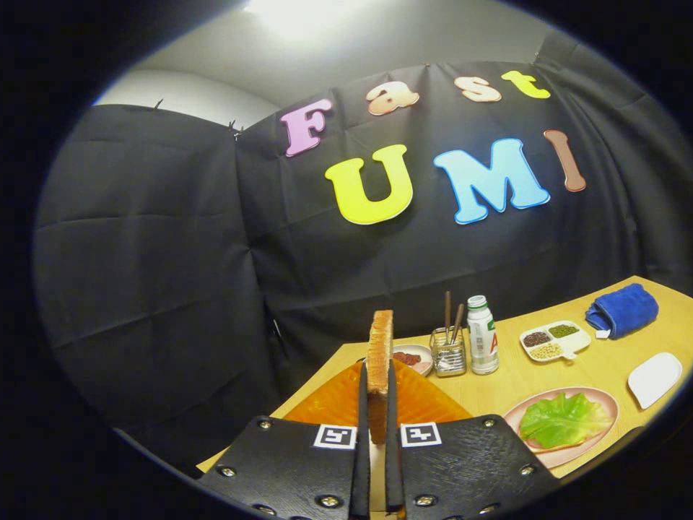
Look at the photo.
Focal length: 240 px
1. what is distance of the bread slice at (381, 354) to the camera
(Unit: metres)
0.143 metres
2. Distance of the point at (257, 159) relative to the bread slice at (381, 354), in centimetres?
116.2 centimetres
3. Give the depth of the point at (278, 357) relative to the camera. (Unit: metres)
0.944 metres
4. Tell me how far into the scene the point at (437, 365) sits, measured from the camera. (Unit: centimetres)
45.2 centimetres
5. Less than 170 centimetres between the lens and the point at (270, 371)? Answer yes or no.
yes
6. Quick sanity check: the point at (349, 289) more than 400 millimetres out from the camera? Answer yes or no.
yes
